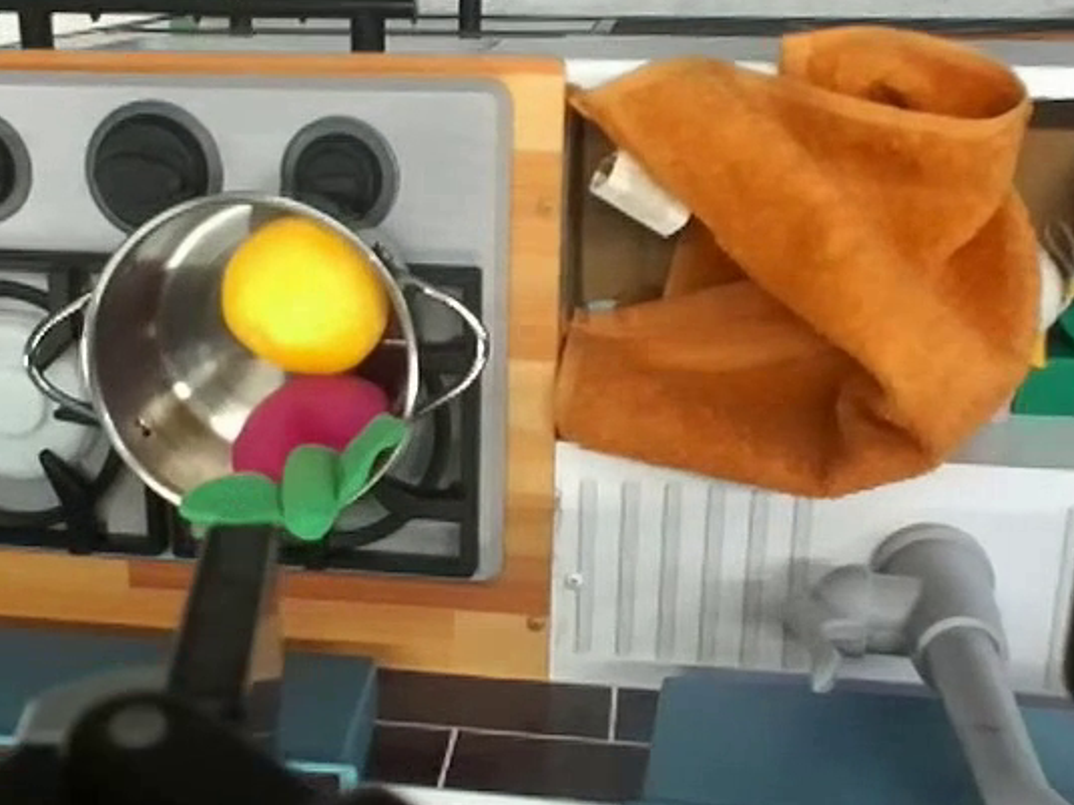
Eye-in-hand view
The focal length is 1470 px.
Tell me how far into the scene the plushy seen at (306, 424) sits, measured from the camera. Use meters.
0.549
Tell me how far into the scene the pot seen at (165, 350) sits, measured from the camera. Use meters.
0.586
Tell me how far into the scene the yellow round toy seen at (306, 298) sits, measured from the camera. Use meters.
0.533
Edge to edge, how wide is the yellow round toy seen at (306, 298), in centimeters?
6.2
